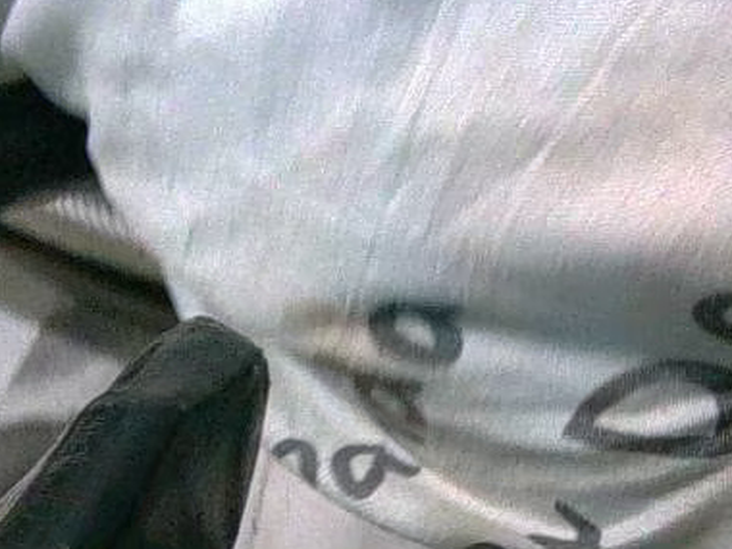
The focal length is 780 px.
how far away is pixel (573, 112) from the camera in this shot 8.0 centimeters.
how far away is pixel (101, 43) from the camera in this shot 14.3 centimeters.
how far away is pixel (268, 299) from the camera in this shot 12.6 centimeters.
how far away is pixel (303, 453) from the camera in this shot 14.1 centimeters.
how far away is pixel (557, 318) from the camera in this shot 9.7 centimeters.
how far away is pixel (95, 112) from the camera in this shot 15.4 centimeters.
